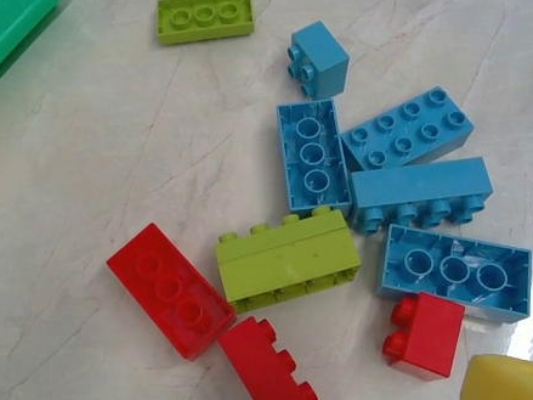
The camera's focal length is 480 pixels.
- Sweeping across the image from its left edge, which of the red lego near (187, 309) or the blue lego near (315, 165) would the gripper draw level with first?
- The red lego
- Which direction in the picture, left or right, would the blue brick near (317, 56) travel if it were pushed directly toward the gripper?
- Left
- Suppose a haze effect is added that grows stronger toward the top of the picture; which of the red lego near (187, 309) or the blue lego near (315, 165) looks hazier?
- The blue lego
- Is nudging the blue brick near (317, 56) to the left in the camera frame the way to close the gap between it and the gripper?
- Yes
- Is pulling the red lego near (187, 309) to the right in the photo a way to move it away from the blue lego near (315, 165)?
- No
